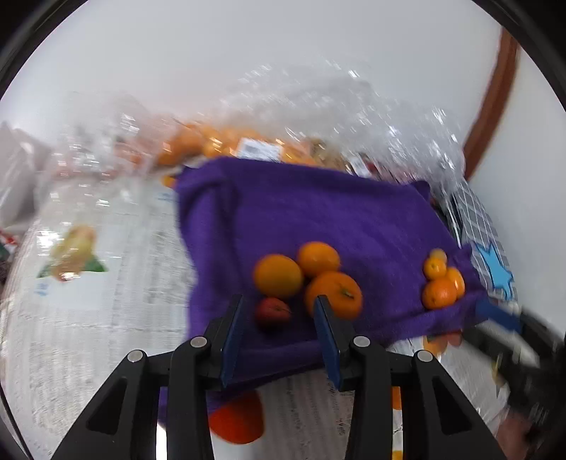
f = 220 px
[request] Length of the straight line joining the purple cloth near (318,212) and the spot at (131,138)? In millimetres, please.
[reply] 240 millimetres
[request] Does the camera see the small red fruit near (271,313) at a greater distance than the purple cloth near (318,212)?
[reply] No
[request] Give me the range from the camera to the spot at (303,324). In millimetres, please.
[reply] 154 millimetres
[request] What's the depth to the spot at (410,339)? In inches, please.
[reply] 6.6 inches
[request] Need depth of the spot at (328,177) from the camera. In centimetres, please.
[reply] 26.7 centimetres
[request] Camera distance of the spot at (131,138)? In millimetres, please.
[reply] 183 millimetres
